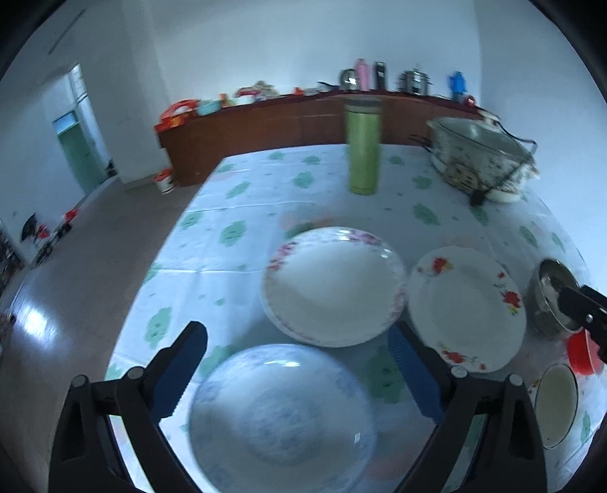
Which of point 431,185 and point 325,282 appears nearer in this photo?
point 325,282

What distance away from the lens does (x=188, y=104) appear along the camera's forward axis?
1.880 m

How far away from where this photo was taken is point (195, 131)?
1.972 meters

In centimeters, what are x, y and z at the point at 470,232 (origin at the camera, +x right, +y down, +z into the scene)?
(30.3, -4.8, 32.0)

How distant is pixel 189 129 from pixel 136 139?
4.311 ft

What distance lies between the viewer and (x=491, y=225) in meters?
0.324

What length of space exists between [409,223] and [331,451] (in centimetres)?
34.5

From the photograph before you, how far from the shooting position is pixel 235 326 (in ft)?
0.894

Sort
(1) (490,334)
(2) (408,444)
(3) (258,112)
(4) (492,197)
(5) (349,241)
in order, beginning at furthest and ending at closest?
(3) (258,112)
(4) (492,197)
(5) (349,241)
(1) (490,334)
(2) (408,444)

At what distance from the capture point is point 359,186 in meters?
0.417

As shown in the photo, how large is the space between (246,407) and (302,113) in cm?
215.6

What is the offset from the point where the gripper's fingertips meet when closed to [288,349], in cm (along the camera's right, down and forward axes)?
(-0.8, 5.1, 7.9)

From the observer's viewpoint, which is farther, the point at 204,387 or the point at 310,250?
the point at 310,250

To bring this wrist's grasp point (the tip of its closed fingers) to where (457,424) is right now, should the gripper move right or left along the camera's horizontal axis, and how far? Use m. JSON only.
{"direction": "right", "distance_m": 0.047}

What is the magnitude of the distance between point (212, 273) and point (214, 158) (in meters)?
2.296

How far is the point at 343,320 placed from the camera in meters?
0.259

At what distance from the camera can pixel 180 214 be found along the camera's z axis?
80.93 inches

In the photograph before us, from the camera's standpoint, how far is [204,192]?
1.733 feet

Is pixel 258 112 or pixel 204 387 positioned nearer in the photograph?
pixel 204 387

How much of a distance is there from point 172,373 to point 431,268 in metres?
0.295

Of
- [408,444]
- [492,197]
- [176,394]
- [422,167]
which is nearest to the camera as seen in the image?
[176,394]

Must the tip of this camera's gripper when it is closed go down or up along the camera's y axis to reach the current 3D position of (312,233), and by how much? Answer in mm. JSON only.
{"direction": "up", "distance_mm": 72}

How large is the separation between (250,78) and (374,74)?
1252mm

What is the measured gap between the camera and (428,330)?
22.0cm

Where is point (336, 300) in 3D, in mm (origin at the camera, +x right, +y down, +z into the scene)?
(48, 49, 279)

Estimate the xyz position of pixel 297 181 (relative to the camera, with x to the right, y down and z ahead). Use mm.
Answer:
(0, -173, 490)

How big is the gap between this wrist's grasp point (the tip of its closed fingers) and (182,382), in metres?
0.072
